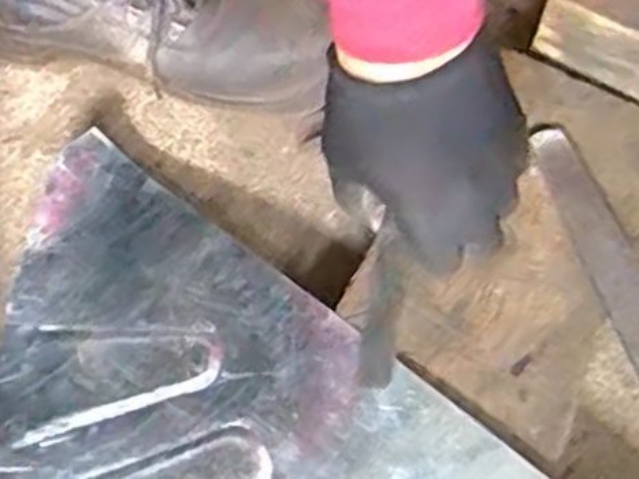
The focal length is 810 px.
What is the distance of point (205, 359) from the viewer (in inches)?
19.20

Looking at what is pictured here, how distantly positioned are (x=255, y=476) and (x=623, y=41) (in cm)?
35.5

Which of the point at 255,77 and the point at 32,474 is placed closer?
the point at 32,474

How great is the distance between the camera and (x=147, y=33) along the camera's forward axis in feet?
1.732

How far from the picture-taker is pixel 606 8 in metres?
0.522

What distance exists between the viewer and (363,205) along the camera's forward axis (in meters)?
0.460

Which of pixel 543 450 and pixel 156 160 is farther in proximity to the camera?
pixel 156 160

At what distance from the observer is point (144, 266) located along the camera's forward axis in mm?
521

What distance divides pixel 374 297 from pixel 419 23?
18.8cm

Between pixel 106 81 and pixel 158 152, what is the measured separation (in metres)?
0.073

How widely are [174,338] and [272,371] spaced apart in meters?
0.065

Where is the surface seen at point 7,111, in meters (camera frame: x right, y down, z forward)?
(-0.228, -0.094, 0.595)

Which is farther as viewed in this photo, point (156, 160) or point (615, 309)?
point (156, 160)

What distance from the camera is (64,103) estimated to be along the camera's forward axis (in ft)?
1.947

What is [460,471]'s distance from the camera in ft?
1.472

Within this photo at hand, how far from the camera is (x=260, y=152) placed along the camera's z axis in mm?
579

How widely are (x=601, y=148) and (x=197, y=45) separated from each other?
0.275m

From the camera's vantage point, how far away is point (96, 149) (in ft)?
1.839

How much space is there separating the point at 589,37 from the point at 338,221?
0.206 meters

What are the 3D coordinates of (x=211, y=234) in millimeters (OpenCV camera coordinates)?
(-69, -3, 523)

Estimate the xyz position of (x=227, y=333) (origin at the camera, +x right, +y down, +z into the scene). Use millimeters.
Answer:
(-56, 57, 495)

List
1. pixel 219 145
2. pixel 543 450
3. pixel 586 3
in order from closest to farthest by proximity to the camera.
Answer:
pixel 543 450
pixel 586 3
pixel 219 145

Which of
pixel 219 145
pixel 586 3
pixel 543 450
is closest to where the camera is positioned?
pixel 543 450
